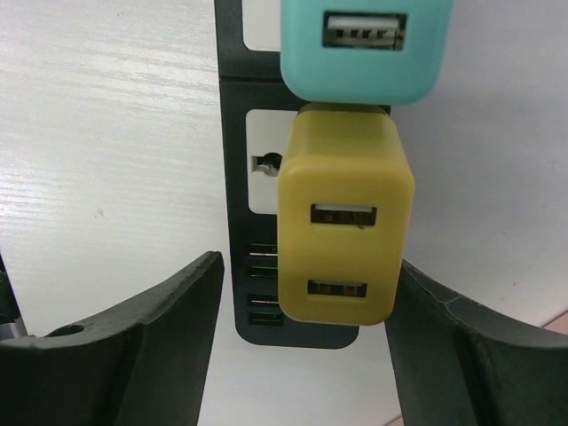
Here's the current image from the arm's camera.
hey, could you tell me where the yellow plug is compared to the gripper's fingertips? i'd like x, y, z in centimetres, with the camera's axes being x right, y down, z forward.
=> (0.9, -2.4, -8.0)
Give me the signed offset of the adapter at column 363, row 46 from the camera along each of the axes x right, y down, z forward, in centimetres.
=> (1.0, -2.6, 6.0)
